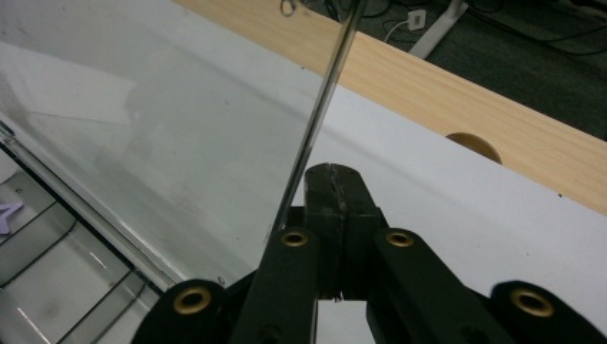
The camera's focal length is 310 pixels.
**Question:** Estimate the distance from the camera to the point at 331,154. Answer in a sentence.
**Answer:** In this image, the depth of the point at 331,154 is roughly 21.4 centimetres.

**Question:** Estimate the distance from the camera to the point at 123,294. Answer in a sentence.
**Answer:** In this image, the depth of the point at 123,294 is roughly 14.8 centimetres.

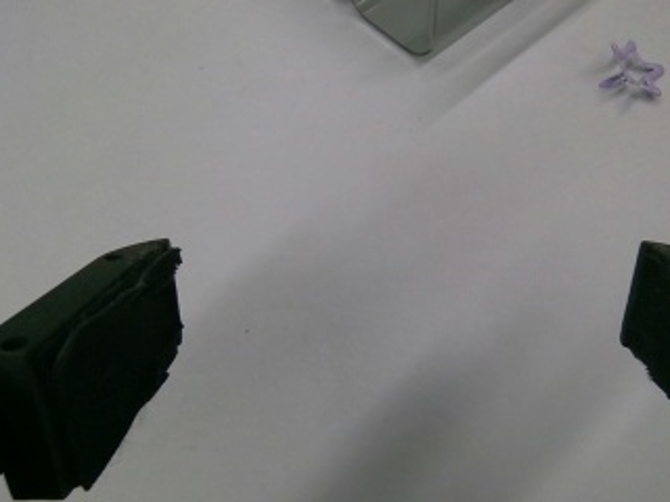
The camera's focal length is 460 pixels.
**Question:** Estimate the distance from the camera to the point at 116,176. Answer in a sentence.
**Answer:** In this image, the depth of the point at 116,176 is roughly 21.1 centimetres.

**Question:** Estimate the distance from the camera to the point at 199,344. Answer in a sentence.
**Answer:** In this image, the depth of the point at 199,344 is roughly 17.2 centimetres.

